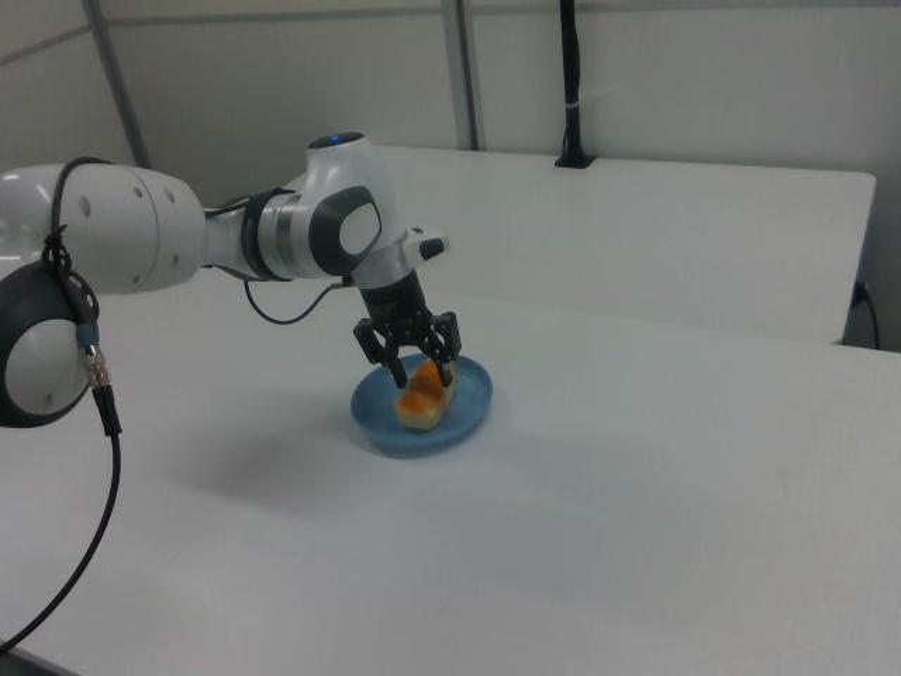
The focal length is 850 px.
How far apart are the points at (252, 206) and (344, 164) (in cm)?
11.3
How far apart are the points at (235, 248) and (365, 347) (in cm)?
24.7
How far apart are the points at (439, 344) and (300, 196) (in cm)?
28.9
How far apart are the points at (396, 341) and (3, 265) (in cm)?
55.7
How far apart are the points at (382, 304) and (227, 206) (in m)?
0.216
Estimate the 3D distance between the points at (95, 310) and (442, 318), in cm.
49.9
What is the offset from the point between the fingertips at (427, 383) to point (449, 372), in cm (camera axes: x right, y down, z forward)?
3.0, -1.7, -3.5
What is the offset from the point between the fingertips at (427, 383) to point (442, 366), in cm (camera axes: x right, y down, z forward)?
2.1, -2.4, -3.7
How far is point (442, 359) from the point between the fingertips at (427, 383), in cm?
6.4
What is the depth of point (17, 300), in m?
0.576
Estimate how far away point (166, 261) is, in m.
0.719
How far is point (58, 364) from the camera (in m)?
0.584
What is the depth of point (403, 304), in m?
1.049
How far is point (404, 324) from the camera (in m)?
1.088
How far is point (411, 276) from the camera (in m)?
1.051
